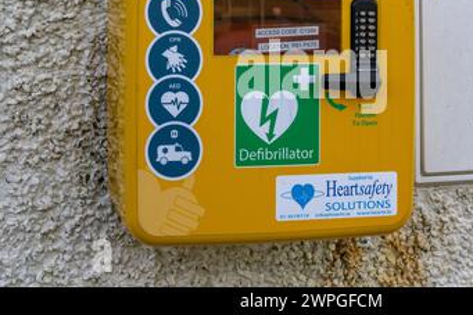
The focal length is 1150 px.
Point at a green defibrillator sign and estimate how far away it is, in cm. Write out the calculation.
Position in the image: (276, 114)
Opposite edges: (275, 165), (280, 64)
Size in pixels = sqrt((280 - 275)^2 + (165 - 64)^2) = 101 px
Actual size ≈ 13.3 cm
Depth = focal length * actual size / size in pixels = 1150 * 13.3 / 101 = 151.4 cm
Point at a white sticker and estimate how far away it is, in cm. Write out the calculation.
Position in the image: (336, 196)
Opposite edges: (276, 199), (396, 193)
Size in pixels = sqrt((396 - 276)^2 + (199 - 193)^2) = 120 px
Actual size ≈ 15.9 cm
Depth = focal length * actual size / size in pixels = 1150 * 15.9 / 120 = 152.4 cm
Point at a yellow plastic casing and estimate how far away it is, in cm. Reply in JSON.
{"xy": [339, 120], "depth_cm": 152.6}
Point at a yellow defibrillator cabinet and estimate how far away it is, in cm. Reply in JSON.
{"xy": [261, 81], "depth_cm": 150.1}
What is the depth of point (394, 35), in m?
1.535
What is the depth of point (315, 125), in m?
1.519
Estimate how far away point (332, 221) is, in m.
1.532
